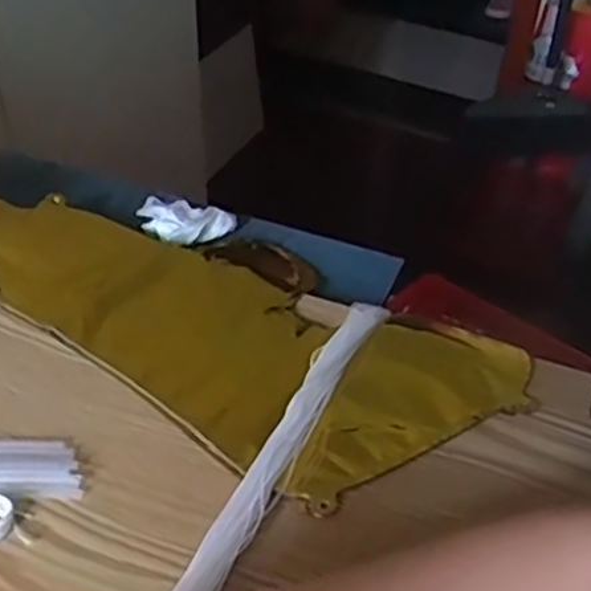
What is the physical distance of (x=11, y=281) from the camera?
640 mm

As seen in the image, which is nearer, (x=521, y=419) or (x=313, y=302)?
(x=521, y=419)

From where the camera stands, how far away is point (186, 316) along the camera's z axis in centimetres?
60.4

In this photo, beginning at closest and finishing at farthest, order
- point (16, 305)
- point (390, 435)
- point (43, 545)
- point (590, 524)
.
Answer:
1. point (590, 524)
2. point (43, 545)
3. point (390, 435)
4. point (16, 305)

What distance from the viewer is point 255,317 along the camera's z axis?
24.33 inches

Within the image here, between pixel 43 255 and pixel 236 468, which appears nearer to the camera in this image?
pixel 236 468

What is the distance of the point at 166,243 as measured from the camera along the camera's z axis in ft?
2.244

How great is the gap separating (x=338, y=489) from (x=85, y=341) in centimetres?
21.3

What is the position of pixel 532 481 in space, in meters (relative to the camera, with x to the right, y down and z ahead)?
(0.149, 0.117, 0.512)

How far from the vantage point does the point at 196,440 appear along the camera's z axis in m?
0.526

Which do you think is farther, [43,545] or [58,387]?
[58,387]

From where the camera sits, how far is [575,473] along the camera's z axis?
518 millimetres

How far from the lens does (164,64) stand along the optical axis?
1.681 metres

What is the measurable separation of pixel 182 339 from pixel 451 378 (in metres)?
0.189

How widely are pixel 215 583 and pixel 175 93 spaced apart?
4.695 feet

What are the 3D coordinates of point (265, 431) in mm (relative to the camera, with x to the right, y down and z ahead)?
(-19, 88, 532)

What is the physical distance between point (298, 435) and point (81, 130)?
57.49 inches

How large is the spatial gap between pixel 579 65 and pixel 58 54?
140.2cm

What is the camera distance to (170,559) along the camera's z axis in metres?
0.464

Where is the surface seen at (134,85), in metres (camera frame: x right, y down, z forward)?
(-0.328, -0.428, 1.738)

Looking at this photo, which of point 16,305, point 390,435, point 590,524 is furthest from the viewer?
point 16,305

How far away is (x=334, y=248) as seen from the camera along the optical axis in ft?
2.381

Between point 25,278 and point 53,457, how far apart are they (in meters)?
0.180
